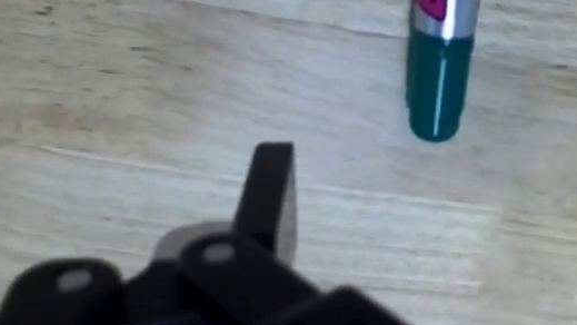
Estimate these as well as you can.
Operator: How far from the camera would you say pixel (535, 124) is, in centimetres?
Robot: 24.6 centimetres or so.
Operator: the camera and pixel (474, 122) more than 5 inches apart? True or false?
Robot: true
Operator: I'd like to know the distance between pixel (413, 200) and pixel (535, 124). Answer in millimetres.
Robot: 45 millimetres or so.
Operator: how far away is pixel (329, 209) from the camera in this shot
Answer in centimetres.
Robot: Roughly 26.1 centimetres.
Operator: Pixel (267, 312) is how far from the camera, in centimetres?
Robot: It's 10.3 centimetres away.
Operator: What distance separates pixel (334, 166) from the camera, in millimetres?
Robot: 253 millimetres or so.
